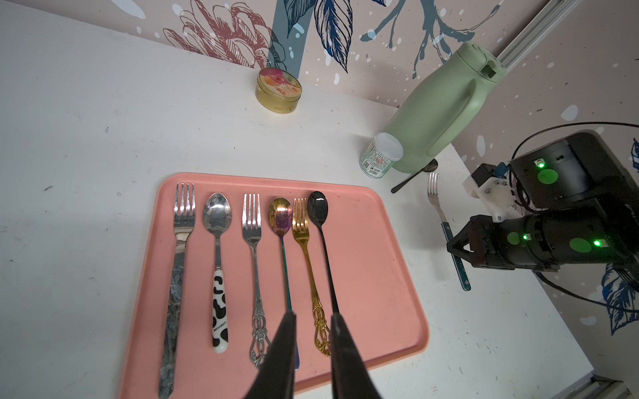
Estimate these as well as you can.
Input: How broad is the small white-lidded jar at 384,151? Tell me briefly.
Output: Something like 6.1 cm.
Input: Which sits further from the lens, the small white-lidded jar at 384,151 or the gold fork at 300,223? Tell me briefly.
Output: the small white-lidded jar
Input: Tell me the distance between the gold fork at 300,223 and the black spoon at 318,204. Tell me briefly.
Output: Roughly 4.2 cm.
